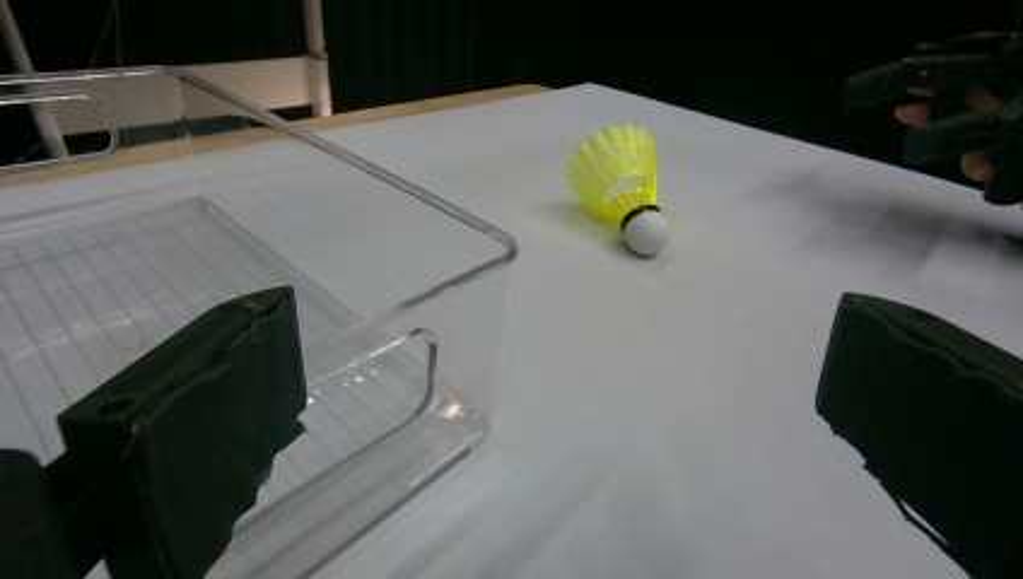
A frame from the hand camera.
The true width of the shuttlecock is two inches.
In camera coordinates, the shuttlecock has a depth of thirteen inches.
